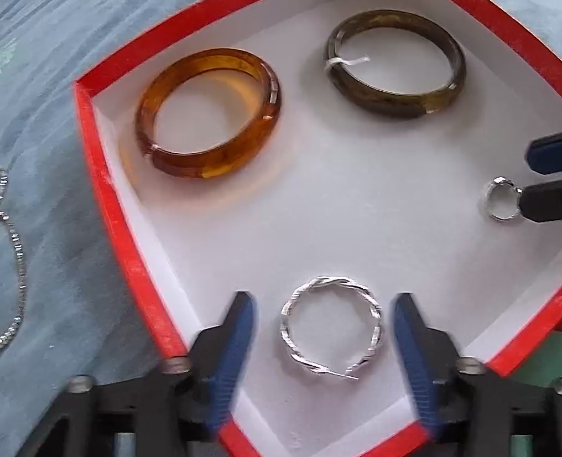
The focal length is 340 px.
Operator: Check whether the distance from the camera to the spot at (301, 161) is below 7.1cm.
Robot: no
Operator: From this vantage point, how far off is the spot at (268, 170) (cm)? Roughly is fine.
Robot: 15cm
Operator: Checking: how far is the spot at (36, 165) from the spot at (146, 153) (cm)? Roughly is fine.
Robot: 9cm
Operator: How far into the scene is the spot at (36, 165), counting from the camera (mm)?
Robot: 166mm
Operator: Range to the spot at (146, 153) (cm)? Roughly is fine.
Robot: 15cm
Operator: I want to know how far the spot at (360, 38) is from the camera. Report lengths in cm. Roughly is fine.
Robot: 17cm
